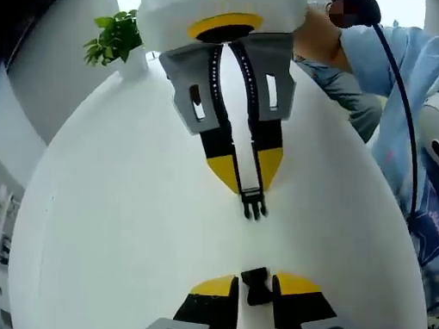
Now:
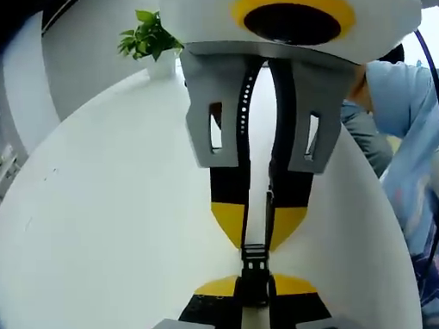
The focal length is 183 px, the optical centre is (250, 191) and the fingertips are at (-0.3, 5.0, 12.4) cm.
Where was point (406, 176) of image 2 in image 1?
[394, 137]
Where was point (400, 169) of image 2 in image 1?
[387, 130]
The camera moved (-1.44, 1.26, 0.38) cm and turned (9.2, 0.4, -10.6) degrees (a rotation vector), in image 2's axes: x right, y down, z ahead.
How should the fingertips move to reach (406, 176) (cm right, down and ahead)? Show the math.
Match in image 1: (394, 137)
Lens distortion: too large to triangulate
Depth ≈ 18.2 cm
Right of the camera ≈ 21.5 cm
Down from the camera ≈ -2.1 cm
From the fingertips = (right, down, depth) - fingertips = (21.5, -2.1, 18.2) - (-0.3, 5.0, 12.4) = (21.8, -7.1, 5.8) cm
Between the fingers? no
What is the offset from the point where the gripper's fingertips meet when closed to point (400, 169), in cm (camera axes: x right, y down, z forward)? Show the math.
Match in image 1: (387, 130)
Lens distortion: too large to triangulate
Depth ≈ 19.9 cm
Right of the camera ≈ 22.0 cm
Down from the camera ≈ -3.3 cm
From the fingertips = (right, down, depth) - fingertips = (22.0, -3.3, 19.9) - (-0.3, 5.0, 12.4) = (22.3, -8.3, 7.5) cm
Between the fingers? no
